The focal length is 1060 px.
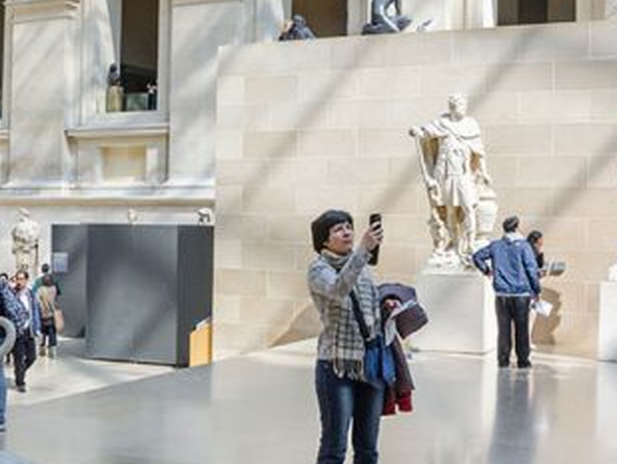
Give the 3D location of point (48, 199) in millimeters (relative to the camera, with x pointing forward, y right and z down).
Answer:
(22646, -5533, -703)

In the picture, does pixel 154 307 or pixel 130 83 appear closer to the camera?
pixel 154 307

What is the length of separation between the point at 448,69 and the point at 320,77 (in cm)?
199

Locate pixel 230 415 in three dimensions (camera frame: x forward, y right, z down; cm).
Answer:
(853, -63, 147)

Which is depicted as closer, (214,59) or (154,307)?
(154,307)

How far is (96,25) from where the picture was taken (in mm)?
22994

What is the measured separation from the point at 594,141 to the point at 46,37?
1359 centimetres

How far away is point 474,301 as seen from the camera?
12775mm

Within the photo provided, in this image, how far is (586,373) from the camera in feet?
37.0

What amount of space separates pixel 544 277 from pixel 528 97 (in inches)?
96.4

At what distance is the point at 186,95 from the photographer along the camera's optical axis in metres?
21.5

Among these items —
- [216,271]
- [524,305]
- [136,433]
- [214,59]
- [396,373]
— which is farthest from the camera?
[214,59]

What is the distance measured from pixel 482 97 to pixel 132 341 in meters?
7.29

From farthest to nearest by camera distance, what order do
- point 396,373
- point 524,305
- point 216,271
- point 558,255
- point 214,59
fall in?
point 214,59 → point 216,271 → point 558,255 → point 524,305 → point 396,373

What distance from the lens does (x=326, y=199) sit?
15651mm

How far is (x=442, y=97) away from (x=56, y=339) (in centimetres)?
876

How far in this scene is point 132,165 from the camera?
22.4m

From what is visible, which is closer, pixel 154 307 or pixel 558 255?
pixel 558 255

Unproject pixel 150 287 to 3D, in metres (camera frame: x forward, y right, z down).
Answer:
(17.73, -2.63, 0.92)

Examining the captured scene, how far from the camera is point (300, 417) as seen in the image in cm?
850

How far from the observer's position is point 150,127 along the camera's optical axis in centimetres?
2201

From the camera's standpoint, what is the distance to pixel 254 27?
69.4 feet

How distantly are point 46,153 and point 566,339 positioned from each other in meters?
13.2
